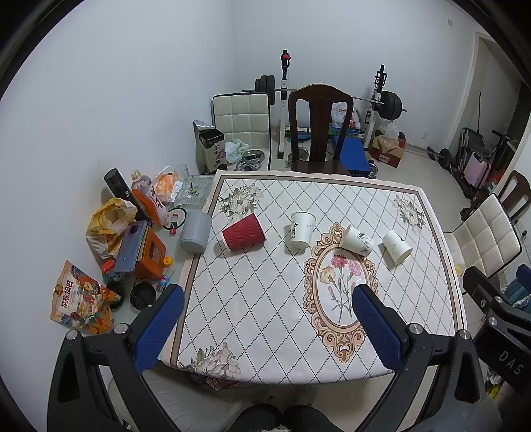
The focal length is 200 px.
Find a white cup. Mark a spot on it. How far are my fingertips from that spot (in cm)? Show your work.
Where the fingertips would meet: pixel (266, 279), depth ≈ 13.1 cm
White cup: pixel (301, 230), depth ≈ 54.2 cm
Ahead = object depth − fingertip depth = 54.2 − 13.1 = 41.1 cm
Right of the fingertips ≈ 9.3 cm
Down from the fingertips ≈ -2.2 cm
Straight-line distance = √(ahead² + right² + down²) = √(41.1² + 9.3² + (-2.2)²) = 42.2 cm
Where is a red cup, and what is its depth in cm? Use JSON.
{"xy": [243, 232], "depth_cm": 53.1}
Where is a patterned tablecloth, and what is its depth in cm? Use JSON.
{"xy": [265, 299], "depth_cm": 49.0}
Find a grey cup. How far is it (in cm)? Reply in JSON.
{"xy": [196, 232], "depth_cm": 53.9}
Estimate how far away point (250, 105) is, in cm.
120.9
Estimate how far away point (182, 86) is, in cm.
80.1
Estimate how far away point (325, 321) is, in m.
0.447
